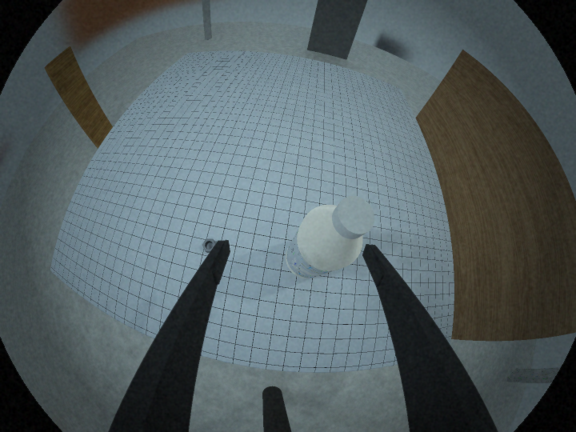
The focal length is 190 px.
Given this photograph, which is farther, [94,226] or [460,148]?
[460,148]

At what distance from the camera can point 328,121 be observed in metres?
0.420

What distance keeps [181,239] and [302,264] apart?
19.8 cm

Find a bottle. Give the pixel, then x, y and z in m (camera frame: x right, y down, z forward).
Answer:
(326, 239), at (0.031, 0.019, 0.154)

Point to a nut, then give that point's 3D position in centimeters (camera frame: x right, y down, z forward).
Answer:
(206, 242), at (-12.2, 4.0, 27.3)

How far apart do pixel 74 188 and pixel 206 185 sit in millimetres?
1622

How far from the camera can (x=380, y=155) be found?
0.400 metres

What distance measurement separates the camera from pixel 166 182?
309 mm

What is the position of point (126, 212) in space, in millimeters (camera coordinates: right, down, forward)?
(-303, -7, 275)

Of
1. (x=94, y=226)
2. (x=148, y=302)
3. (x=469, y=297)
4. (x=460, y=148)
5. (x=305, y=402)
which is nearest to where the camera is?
(x=148, y=302)

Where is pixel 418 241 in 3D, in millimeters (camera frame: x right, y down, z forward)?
(263, 51, 328)

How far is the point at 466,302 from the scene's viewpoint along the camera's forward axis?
13.80 inches

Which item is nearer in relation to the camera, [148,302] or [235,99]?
[148,302]

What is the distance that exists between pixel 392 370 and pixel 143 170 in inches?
52.04

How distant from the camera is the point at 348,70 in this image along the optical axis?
0.575 m

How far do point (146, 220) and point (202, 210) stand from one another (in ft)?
0.366

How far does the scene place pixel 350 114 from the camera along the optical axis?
445 millimetres

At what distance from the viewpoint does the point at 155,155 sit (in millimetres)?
328

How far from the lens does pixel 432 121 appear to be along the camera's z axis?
1.949 feet
